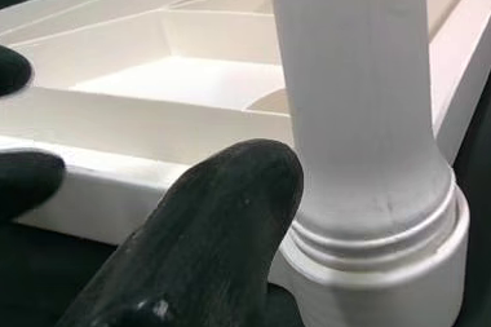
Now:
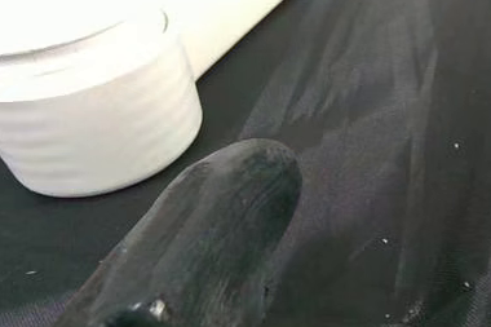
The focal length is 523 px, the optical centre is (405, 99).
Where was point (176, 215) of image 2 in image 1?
on the gripper
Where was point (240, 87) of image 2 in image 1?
hidden
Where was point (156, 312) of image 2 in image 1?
on the gripper
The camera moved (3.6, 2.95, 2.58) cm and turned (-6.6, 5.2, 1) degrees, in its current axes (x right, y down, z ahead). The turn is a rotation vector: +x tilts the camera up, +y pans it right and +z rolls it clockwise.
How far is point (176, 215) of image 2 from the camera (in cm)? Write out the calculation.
Same point in image 1: it moves with the camera, so can't triangulate
Depth ≈ 6.8 cm
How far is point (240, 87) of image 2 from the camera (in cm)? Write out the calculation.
Same point in image 1: hidden, so can't triangulate
Depth ≈ 17.3 cm
